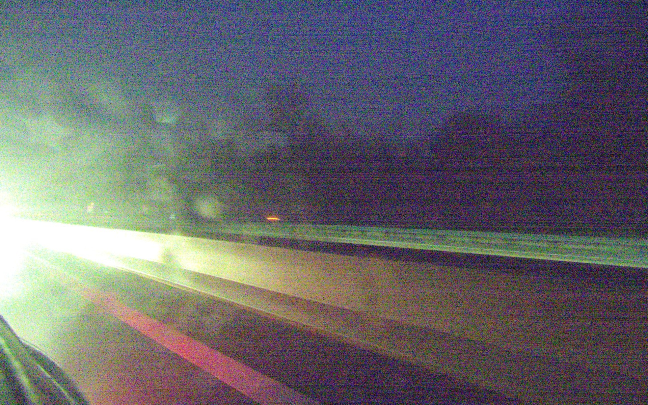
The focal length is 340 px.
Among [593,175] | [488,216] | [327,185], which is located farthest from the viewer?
[327,185]

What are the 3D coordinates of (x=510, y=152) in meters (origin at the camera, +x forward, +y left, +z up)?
(24.65, -14.05, 3.47)

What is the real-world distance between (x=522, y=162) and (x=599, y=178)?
4.75 m

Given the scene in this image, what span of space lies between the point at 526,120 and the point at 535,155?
4959mm

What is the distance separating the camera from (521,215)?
25356mm

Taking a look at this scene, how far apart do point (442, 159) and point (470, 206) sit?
46.9 meters

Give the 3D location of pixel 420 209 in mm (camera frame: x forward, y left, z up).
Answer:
(37740, -11325, -852)

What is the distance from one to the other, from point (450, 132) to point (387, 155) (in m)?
11.1

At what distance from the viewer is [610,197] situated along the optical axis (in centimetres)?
2286

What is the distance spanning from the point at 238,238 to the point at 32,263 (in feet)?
21.2

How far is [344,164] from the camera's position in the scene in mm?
37334

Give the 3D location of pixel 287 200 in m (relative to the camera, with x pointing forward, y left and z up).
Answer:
(41.62, 3.86, 0.15)

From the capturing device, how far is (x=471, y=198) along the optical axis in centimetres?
3516

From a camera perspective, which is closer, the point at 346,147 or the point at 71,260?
the point at 71,260

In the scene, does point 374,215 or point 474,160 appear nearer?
point 474,160

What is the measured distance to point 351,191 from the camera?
37.5 meters

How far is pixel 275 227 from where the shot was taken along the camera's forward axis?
124 feet

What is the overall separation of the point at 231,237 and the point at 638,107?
1302 inches

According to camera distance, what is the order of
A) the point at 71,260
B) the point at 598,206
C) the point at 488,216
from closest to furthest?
the point at 71,260
the point at 598,206
the point at 488,216

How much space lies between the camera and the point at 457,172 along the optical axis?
26.9 meters

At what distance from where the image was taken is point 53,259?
10.1 meters

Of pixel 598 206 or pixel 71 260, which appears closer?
pixel 71 260

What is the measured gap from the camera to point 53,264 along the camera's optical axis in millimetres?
9074
